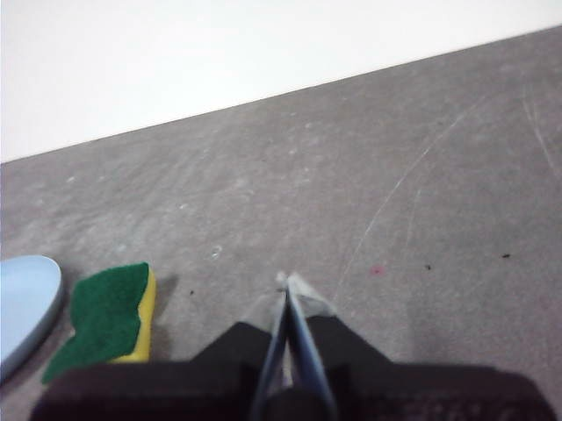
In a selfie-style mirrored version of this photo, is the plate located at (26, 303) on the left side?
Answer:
no
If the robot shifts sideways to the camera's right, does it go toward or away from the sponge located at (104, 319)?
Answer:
away from
